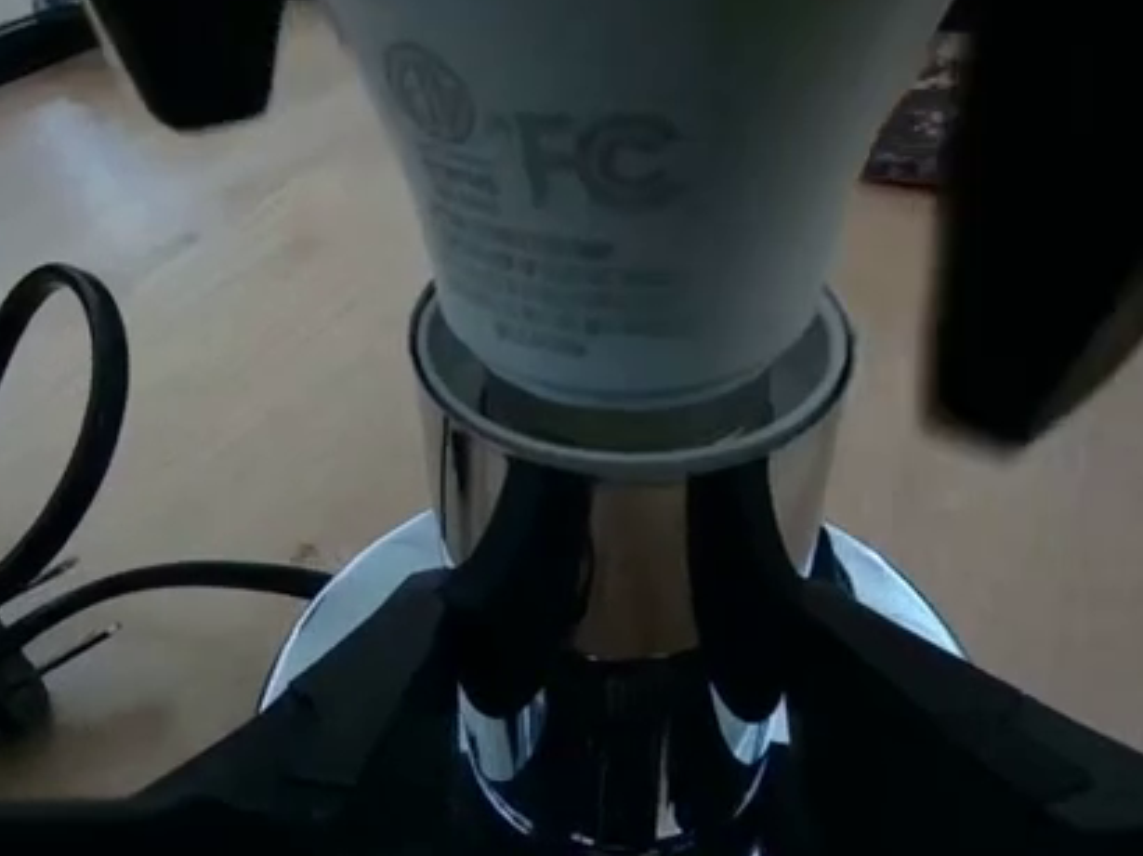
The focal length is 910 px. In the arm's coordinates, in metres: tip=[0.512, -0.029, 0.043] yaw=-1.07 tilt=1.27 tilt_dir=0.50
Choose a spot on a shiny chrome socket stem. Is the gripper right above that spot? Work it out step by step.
Shiny chrome socket stem: at (606, 553)
Going straight down, the gripper lands at: (616, 794)
Offset right in the picture: about -0.003 m
Offset up in the picture: about -0.016 m, after correcting for the viewing angle (in raw pixels, the point is above the landing spot)
Picture right, in the arm's axes = (cos(yaw), sin(yaw)) = (cos(-1.07), sin(-1.07)) = (0.480, -0.877)
Picture up, in the arm's axes = (-sin(yaw), cos(yaw)) = (0.877, 0.480)
Move = offset right * picture right + offset up * picture up = -0.003 * (0.480, -0.877) + (-0.016) * (0.877, 0.480) = (-0.015, -0.005) m
New position = tip + move = (0.512, -0.029) + (-0.015, -0.005) = (0.497, -0.034) m
Length of the move = sqrt((-0.015)^2 + (-0.005)^2) = 0.016 m
Lined up (within 0.02 m)? 0.016 < 0.02, so yes
